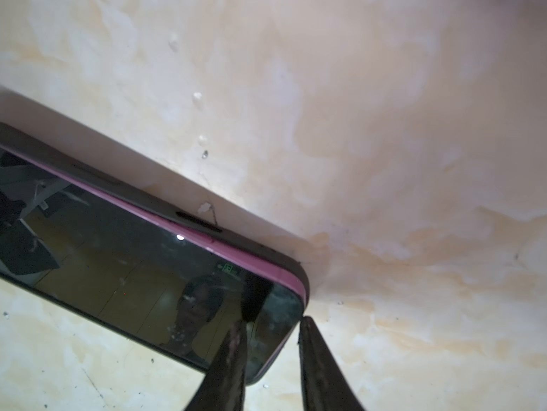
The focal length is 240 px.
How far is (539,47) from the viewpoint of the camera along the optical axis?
2.65 inches

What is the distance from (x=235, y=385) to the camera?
0.073m

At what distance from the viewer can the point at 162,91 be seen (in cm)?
8.2

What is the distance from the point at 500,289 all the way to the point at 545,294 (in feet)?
0.052

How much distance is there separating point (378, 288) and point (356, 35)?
0.089m

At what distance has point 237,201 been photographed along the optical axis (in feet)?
0.311

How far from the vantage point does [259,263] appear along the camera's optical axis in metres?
0.091

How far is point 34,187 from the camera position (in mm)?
88

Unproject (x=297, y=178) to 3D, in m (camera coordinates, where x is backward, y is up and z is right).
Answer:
(-0.089, 0.010, 0.009)

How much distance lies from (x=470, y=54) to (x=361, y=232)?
0.203ft

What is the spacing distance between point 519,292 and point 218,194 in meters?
0.124

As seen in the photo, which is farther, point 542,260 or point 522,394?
point 522,394

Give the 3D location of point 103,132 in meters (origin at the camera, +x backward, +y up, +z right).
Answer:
(-0.090, 0.027, -0.066)

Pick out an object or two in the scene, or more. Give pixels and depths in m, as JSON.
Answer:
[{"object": "table", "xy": [418, 140], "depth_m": 0.080}, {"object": "phone case", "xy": [86, 170], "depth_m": 0.091}]

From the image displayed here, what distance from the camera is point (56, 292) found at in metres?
0.111

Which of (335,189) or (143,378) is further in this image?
(143,378)

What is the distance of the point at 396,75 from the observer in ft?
0.240

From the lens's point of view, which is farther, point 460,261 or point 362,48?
point 460,261
